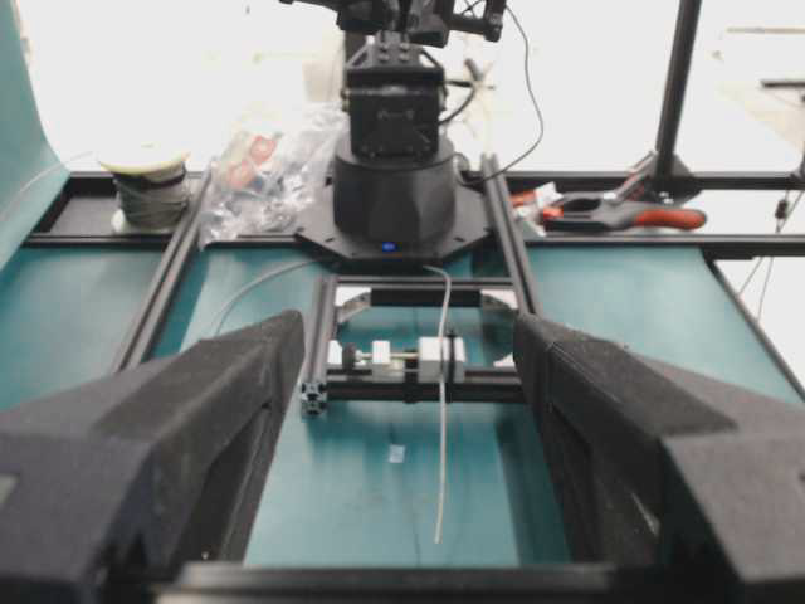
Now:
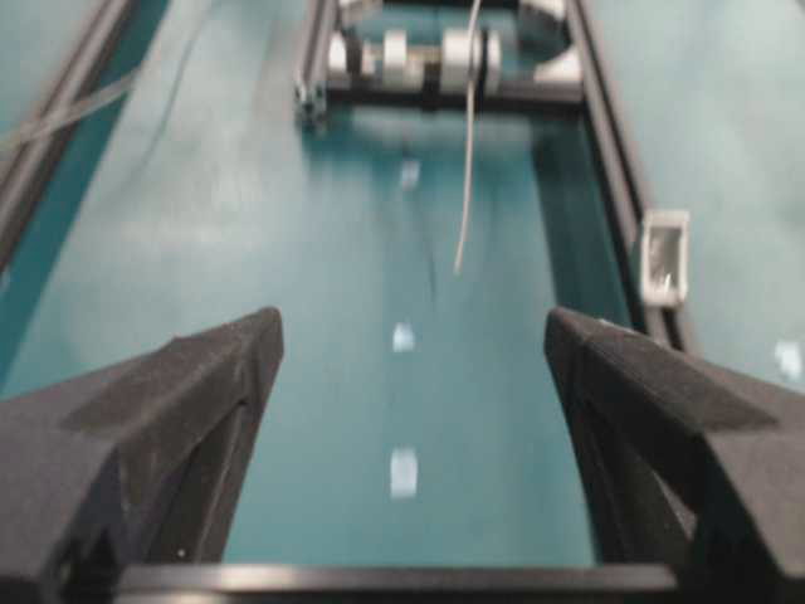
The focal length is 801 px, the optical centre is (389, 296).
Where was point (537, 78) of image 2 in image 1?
[497, 365]
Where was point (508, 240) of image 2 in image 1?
[480, 509]
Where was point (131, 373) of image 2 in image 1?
on the gripper
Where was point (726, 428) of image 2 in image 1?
on the gripper
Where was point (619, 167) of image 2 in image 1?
hidden
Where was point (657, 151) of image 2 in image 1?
hidden
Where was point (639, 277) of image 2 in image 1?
hidden
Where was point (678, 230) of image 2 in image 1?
hidden
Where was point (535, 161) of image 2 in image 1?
[499, 436]
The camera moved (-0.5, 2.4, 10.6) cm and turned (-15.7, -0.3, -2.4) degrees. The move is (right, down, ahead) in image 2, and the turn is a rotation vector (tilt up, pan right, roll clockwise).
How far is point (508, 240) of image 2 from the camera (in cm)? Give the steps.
Match in image 1: (480, 509)
Lens distortion: small
Corrected for the turn = (480, 509) rotated by (15.7, 0.3, 2.4) degrees = (477, 288)
Disparity in y = 288 - 240 = 48 px
Pixels from centre = 288 - 296 = -8 px
Depth = (focal length * move down - pixels from centre * move ahead) / disparity = (801 * 2.4 - (-8) * 10.6) / 48 = (1922.4 - (-84.8)) / 48 = 2007.2 / 48 = 41.8 cm
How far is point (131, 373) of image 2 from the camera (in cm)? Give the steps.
Match in image 1: it moves with the camera, so can't triangulate
Depth by eye ~ 12.3 cm
